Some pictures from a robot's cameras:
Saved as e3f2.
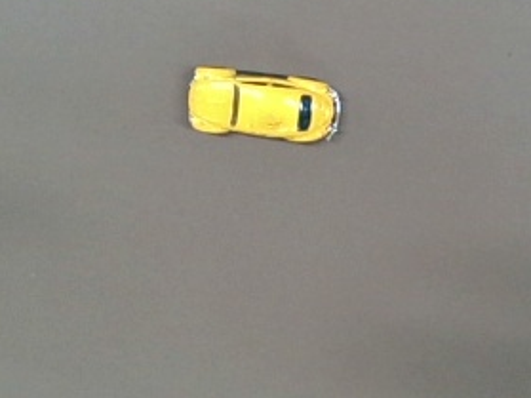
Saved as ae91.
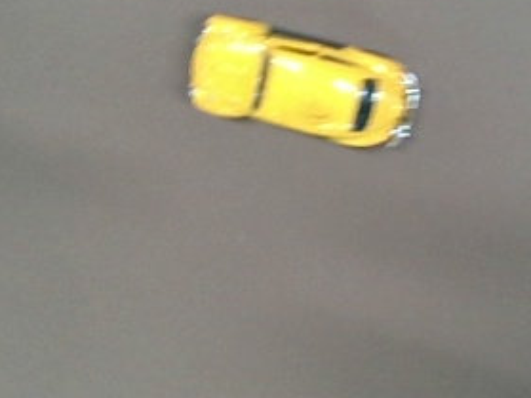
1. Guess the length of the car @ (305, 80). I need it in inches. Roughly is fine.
4 inches
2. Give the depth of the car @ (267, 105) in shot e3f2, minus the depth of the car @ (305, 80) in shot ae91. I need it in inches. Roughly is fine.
7 inches
